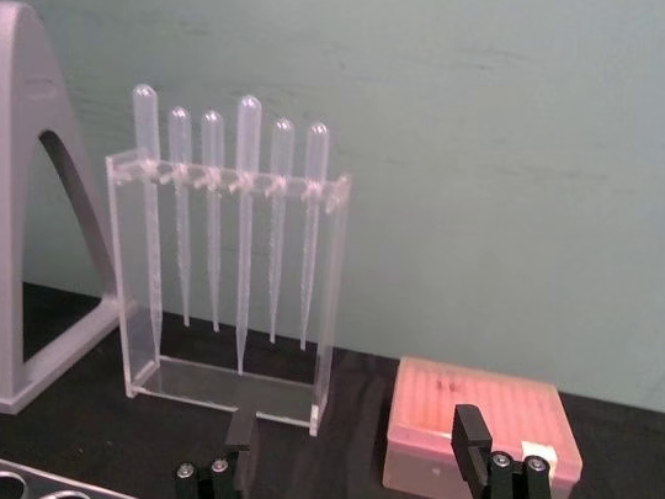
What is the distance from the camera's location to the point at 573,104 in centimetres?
62.4

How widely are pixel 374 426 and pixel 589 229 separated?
480 mm

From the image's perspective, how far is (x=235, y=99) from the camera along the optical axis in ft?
2.353

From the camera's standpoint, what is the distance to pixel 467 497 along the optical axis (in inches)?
12.01

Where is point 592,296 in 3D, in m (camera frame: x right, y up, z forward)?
(0.382, -0.069, 0.717)

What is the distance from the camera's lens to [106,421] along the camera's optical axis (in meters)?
0.356

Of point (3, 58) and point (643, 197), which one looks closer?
point (3, 58)

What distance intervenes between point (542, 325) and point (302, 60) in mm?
531

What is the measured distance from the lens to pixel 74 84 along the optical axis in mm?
760

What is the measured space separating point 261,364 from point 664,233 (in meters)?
0.576

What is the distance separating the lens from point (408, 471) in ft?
1.002

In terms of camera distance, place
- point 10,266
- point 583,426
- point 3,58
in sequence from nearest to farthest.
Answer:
point 3,58, point 10,266, point 583,426

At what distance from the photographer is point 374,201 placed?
726mm

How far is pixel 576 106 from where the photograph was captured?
2.049ft

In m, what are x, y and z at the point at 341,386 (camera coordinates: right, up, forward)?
(0.007, -0.113, 0.398)

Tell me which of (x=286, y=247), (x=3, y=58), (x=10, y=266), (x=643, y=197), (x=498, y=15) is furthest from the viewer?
(x=286, y=247)

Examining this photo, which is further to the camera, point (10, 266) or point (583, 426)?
point (583, 426)

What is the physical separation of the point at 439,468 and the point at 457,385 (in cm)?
6.1

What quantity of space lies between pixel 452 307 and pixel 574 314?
7.03 inches

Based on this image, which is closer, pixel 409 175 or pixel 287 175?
pixel 287 175

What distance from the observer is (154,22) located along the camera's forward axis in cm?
70.2

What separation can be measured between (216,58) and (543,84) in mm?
446

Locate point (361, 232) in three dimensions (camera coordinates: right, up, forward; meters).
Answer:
(0.044, 0.026, 0.751)
